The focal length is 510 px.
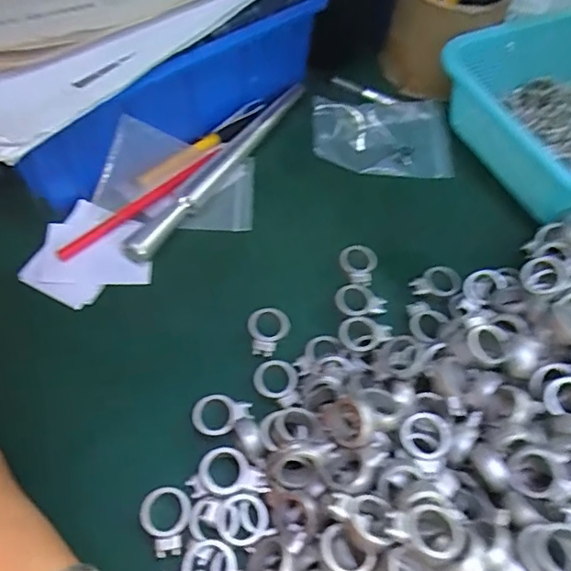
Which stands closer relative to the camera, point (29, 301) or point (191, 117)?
point (29, 301)

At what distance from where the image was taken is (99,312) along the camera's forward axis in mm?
364

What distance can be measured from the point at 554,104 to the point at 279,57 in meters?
0.26

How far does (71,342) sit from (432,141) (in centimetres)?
33.8

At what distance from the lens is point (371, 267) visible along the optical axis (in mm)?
377

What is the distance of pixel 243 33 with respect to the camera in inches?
16.11

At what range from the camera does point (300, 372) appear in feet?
1.10

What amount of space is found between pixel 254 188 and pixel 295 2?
0.16 meters

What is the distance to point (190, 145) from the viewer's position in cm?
44.6

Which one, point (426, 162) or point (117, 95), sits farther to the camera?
point (426, 162)

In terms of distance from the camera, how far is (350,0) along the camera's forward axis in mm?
445

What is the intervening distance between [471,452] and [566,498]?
5.0 cm

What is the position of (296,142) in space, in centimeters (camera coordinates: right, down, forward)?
(0.9, -12.7, 45.4)

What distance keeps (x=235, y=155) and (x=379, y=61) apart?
0.642ft

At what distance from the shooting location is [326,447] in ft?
0.89

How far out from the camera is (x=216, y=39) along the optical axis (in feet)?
1.34

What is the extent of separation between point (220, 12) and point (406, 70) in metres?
0.19

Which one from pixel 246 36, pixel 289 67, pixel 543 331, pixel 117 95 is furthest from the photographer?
pixel 289 67

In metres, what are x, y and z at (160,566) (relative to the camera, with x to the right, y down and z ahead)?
(-0.067, 0.151, 0.274)

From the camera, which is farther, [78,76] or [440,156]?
[440,156]

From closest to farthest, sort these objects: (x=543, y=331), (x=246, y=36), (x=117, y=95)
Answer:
1. (x=543, y=331)
2. (x=117, y=95)
3. (x=246, y=36)

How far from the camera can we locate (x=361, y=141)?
44.9 cm

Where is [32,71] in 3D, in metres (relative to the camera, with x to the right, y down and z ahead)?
(-0.184, -0.156, 0.371)
